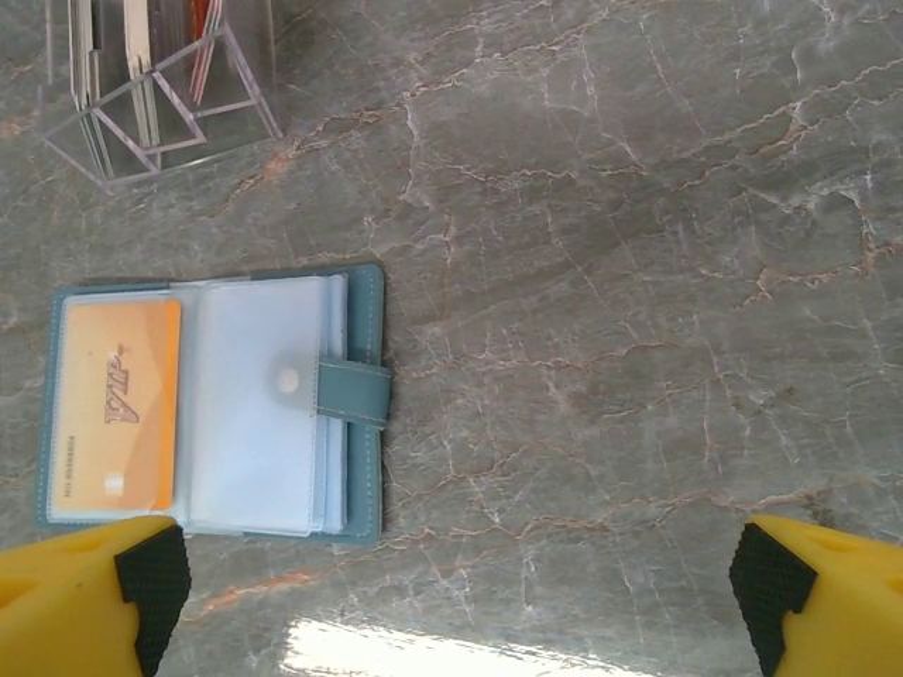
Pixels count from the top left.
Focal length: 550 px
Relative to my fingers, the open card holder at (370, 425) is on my left.
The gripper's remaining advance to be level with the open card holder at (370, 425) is 95 mm.
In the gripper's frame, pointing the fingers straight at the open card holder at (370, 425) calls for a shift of 32 mm to the left and 44 mm down.
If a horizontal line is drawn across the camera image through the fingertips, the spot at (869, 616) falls below it.
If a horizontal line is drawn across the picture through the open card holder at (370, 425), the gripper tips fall below it.
